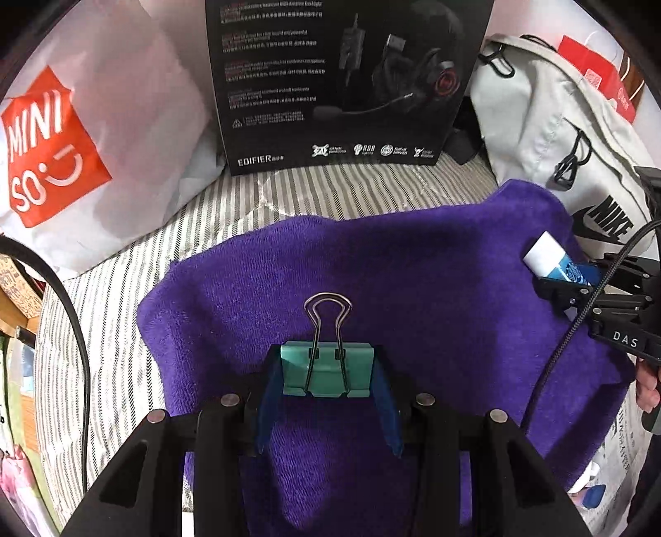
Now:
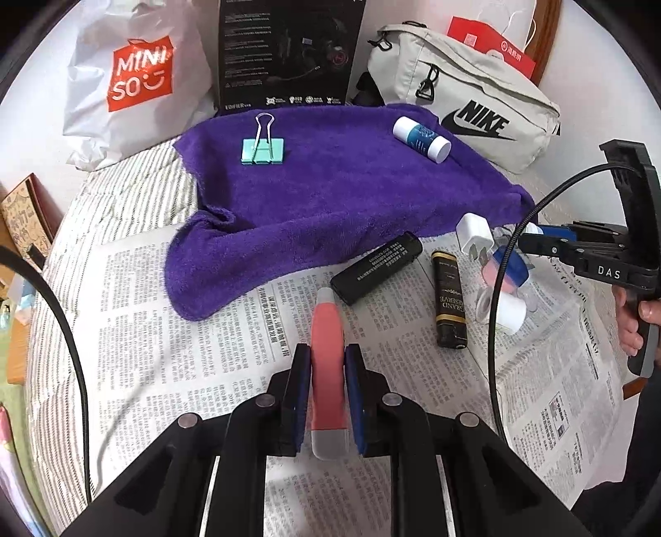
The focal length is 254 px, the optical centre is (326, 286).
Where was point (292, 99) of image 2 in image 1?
[359, 149]
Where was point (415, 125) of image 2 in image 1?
[561, 257]
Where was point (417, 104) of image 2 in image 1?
[547, 187]
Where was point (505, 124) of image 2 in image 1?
[629, 229]
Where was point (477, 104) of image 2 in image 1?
[613, 202]
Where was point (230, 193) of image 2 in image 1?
[276, 486]
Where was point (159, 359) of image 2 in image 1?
out of view
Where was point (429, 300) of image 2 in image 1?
out of view
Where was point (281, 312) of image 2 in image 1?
out of view
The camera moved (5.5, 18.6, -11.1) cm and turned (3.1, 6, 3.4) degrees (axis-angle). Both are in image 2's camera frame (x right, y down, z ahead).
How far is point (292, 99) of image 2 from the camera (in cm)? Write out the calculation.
Same point in image 1: (359, 149)
Lens distortion: too large to triangulate
Estimated depth ≈ 32.4 cm
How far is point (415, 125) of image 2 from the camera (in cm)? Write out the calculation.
Same point in image 1: (561, 257)
Lens distortion: too large to triangulate
Estimated depth ≈ 26.8 cm
